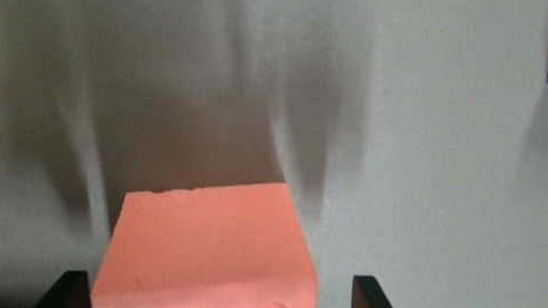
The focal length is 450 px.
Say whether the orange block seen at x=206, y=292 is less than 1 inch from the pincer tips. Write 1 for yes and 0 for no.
0
